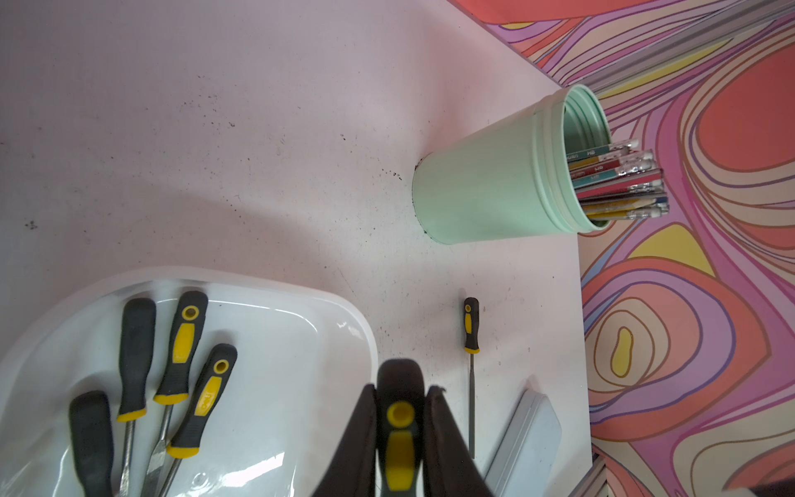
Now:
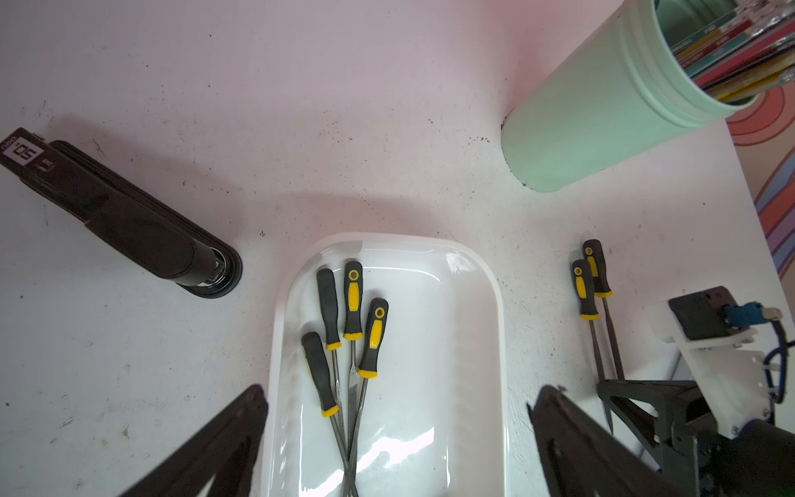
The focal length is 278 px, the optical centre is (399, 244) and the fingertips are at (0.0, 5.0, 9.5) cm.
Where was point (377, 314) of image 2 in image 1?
[217, 368]
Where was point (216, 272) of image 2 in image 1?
out of view
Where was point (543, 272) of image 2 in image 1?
[426, 324]
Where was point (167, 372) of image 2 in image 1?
out of view
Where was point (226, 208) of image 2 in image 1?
out of view
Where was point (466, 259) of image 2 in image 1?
[348, 315]
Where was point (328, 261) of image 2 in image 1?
[152, 288]
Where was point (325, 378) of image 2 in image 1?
[102, 467]
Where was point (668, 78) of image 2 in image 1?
[559, 184]
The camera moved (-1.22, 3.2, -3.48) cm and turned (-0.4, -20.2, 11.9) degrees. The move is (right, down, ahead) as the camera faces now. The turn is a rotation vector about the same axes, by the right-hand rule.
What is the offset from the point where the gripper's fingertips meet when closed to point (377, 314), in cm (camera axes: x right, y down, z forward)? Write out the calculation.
Match in image 1: (217, 368)
Lens distortion: small
With the camera's turn undone = (217, 368) rotated by (0.4, 20.2, -11.9) degrees = (358, 371)
Shift in y = 371 - 314 = 57 px
Pixels from centre = 371 - 244 = 127 px
Depth = (focal length * move down - pixels from centre * move ahead) / shift = (278 * 3.2 - 127 * (-3.48)) / 57 = (889.6 - (-441.96)) / 57 = 1331.56 / 57 = 23.4 cm
Right of the camera: about -1.8 cm
Down from the camera: about 5.5 cm
From the fingertips = (right, down, depth) - fingertips = (-1.8, 5.5, 23.4) - (0.0, 5.0, 9.5) = (-1.8, 0.5, 13.9) cm
Would the fingertips close on that exact spot? no
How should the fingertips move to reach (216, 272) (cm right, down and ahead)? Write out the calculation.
Match in image 1: out of view, so can't triangulate
Depth: about 21.5 cm
Right of the camera: about -14.2 cm
Down from the camera: about 2.0 cm
From the fingertips = (right, down, depth) - fingertips = (-14.2, 2.0, 21.5) - (0.0, 5.0, 9.5) = (-14.2, -3.0, 12.0) cm
Would the fingertips close on that exact spot? no
